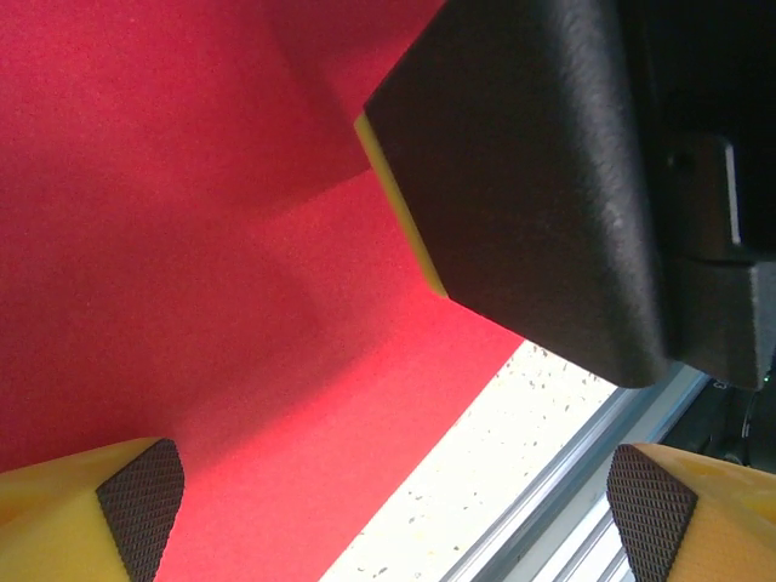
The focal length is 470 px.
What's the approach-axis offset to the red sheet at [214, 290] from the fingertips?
Approximately 0.8 inches.
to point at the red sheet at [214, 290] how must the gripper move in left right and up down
Left by 1.5 inches / up by 1.1 inches.
